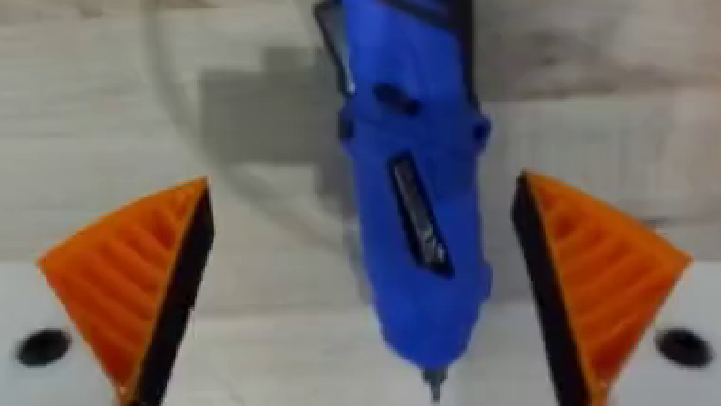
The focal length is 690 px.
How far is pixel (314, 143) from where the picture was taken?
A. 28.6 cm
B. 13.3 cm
A. 28.6 cm
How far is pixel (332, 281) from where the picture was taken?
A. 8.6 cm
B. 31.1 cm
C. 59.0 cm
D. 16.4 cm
B. 31.1 cm
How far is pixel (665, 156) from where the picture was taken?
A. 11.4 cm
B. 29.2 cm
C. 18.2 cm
B. 29.2 cm
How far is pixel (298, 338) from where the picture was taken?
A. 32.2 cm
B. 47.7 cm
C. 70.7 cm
A. 32.2 cm
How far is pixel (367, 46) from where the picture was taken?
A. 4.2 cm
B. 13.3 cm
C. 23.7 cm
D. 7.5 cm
C. 23.7 cm
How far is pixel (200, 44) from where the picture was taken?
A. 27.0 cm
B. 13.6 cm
A. 27.0 cm
